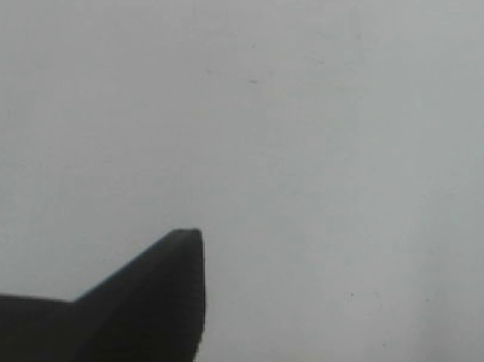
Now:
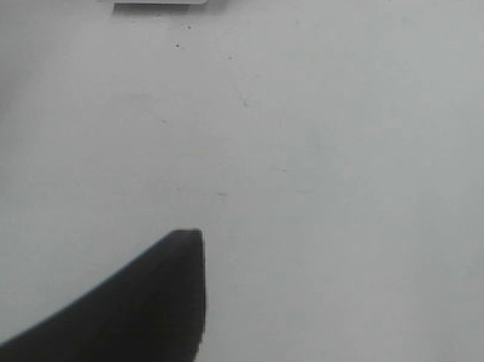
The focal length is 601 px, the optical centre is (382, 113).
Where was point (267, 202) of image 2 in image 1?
[301, 95]
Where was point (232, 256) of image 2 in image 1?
[262, 151]
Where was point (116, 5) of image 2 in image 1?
out of view
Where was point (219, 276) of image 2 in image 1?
[248, 171]
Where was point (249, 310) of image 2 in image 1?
[277, 209]
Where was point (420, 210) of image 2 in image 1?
[461, 124]
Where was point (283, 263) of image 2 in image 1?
[313, 165]
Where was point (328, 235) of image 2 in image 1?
[362, 140]
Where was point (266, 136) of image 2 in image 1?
[303, 19]
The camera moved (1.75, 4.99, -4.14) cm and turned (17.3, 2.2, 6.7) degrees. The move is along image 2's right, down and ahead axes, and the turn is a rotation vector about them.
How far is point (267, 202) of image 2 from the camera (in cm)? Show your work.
Same point in image 1: (301, 95)
Lens distortion: small
Without the rotation = (301, 95) rotated by (-17.3, -2.2, -6.7) degrees = (283, 292)
Shift in y = 292 - 202 = 90 px
Pixels from centre = 292 - 113 = 179 px
Depth = (focal length · move down - pixels from centre · move ahead) / shift = (601 · 4.99 - 179 · (-4.14)) / 90 = (2998.99 - (-741.06)) / 90 = 3740.05 / 90 = 41.6 cm
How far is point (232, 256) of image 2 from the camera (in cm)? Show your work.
Same point in image 1: (262, 151)
Lens distortion: small
Without the rotation = (262, 151) rotated by (-17.3, -2.2, -6.7) degrees = (245, 360)
Shift in y = 360 - 256 = 104 px
Pixels from centre = 360 - 113 = 247 px
Depth = (focal length · move down - pixels from centre · move ahead) / shift = (601 · 4.99 - 247 · (-4.14)) / 104 = (2998.99 - (-1022.58)) / 104 = 4021.57 / 104 = 38.7 cm
